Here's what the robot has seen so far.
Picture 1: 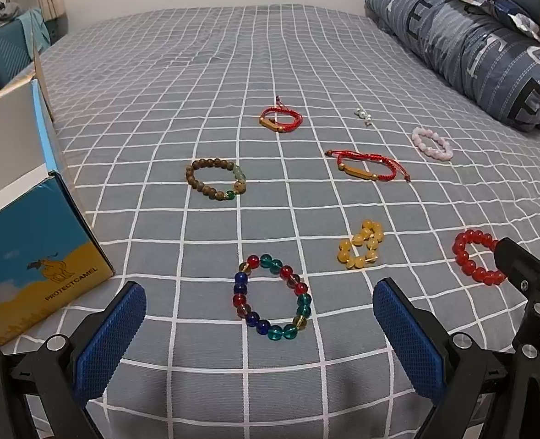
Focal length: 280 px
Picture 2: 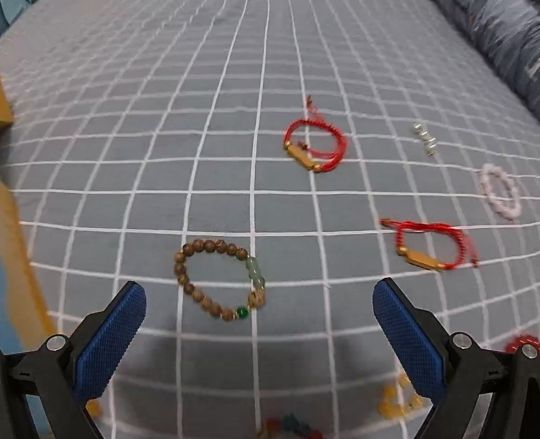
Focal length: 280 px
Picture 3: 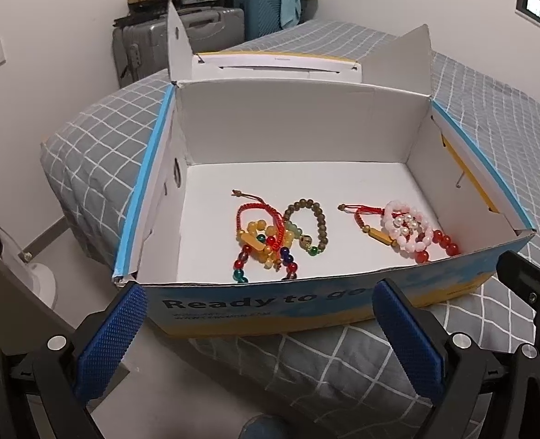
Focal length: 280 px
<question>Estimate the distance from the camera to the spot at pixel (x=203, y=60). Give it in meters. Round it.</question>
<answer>0.46</answer>
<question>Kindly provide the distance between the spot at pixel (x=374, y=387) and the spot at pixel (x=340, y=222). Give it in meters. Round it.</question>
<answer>0.18</answer>
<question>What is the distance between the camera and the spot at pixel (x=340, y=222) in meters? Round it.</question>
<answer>0.31</answer>
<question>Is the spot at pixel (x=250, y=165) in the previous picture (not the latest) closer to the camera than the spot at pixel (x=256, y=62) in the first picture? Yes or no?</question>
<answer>Yes.</answer>
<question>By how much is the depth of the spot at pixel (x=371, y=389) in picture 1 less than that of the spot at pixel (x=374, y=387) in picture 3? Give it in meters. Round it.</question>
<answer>0.06</answer>
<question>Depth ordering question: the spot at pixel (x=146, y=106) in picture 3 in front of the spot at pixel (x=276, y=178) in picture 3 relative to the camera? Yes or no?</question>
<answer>No.</answer>
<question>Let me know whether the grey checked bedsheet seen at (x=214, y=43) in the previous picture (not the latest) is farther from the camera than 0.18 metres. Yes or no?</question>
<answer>Yes.</answer>
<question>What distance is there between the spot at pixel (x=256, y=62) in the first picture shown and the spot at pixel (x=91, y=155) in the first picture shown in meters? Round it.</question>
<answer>0.45</answer>
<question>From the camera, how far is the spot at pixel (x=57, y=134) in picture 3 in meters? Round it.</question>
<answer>0.43</answer>
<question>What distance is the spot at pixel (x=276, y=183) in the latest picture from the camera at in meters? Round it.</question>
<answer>0.34</answer>
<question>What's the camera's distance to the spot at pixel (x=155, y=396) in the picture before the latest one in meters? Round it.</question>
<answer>0.14</answer>
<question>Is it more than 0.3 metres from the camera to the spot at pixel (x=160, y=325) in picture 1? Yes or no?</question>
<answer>No.</answer>
